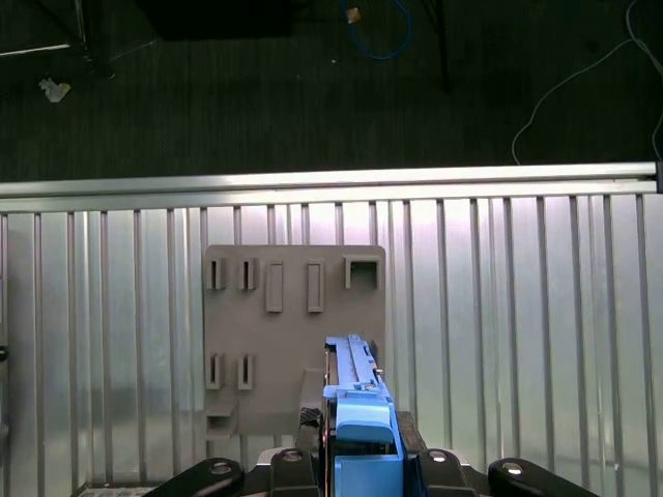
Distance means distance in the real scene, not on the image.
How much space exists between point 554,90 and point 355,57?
656 mm

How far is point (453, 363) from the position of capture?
0.480m

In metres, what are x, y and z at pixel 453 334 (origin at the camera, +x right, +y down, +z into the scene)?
(0.143, 0.096, 0.481)

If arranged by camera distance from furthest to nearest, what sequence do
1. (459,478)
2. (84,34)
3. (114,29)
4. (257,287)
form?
(114,29) > (84,34) > (257,287) > (459,478)

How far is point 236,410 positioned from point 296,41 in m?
1.214

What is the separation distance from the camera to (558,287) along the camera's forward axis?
0.483 metres

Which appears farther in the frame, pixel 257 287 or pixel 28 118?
pixel 28 118

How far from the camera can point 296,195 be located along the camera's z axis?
48.1cm

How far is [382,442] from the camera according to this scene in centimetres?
12.4

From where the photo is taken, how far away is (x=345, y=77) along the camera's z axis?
1.312 metres

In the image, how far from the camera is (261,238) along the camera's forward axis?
1.573 ft

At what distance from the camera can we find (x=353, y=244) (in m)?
0.482

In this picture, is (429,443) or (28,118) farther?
(28,118)

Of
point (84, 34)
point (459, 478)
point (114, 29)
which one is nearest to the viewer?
point (459, 478)

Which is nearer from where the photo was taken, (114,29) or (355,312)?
(355,312)

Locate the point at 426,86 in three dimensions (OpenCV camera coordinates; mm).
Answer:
(304, -539, 1314)

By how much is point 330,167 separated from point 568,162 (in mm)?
768

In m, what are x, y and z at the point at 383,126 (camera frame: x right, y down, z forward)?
(0.167, -0.406, 1.309)

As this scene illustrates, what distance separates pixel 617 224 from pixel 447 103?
94.2 centimetres

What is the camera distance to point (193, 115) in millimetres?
1308

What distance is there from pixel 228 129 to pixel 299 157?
0.247 m

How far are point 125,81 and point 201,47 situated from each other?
10.51 inches

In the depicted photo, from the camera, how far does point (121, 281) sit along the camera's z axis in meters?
0.479
